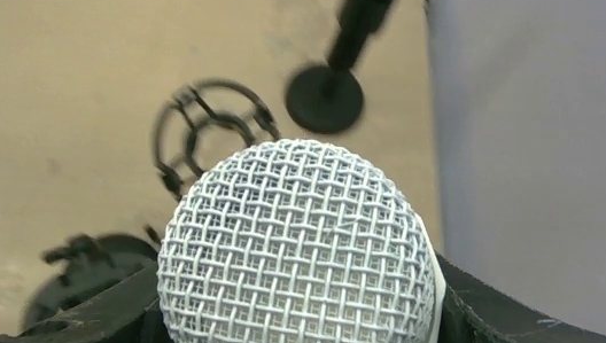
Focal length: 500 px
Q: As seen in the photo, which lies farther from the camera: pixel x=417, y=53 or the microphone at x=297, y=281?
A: Pixel x=417, y=53.
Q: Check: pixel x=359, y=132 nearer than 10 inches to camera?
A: Nope.
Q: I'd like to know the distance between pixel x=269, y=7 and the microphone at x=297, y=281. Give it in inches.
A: 27.1 inches.
